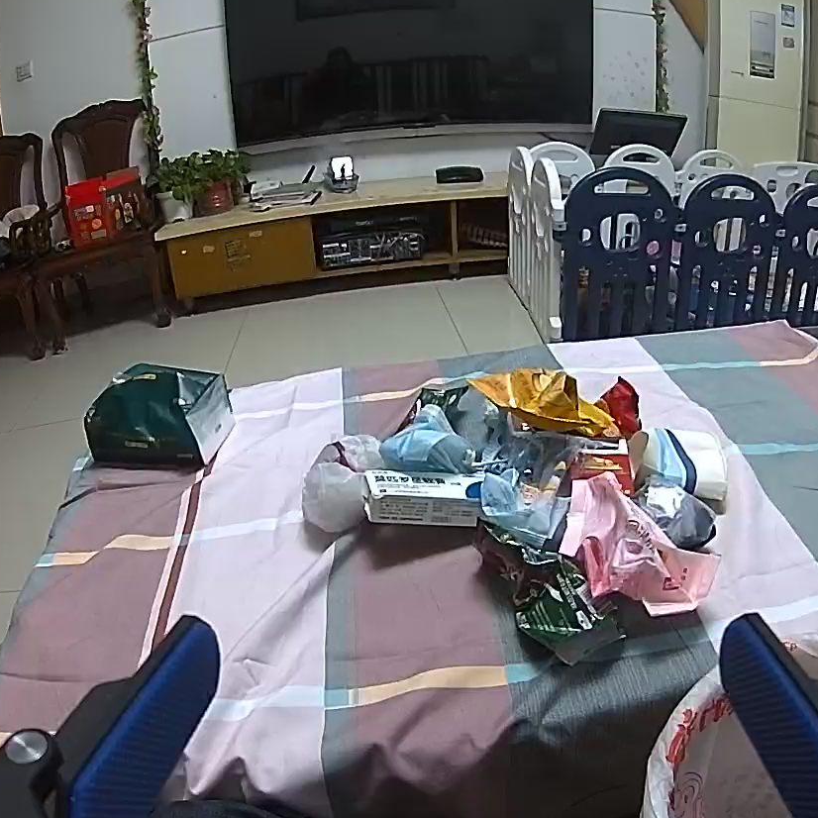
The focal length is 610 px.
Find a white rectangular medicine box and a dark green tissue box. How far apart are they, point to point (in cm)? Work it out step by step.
White rectangular medicine box: at (422, 497), depth ≈ 47.6 cm
Dark green tissue box: at (156, 415), depth ≈ 58.3 cm
Offset across the image ≈ 30.1 cm
Depth offset = 58.3 - 47.6 = 10.7 cm
Straight-line distance = sqrt(offset across the image^2 + depth offset^2) = sqrt(30.1^2 + 10.7^2) = 31.9 cm
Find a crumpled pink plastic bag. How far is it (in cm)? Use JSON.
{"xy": [626, 552], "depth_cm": 40.6}
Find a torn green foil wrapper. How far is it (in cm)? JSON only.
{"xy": [562, 605], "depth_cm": 39.7}
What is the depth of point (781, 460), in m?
0.578
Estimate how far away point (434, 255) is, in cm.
247.8
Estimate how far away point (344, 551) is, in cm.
49.1
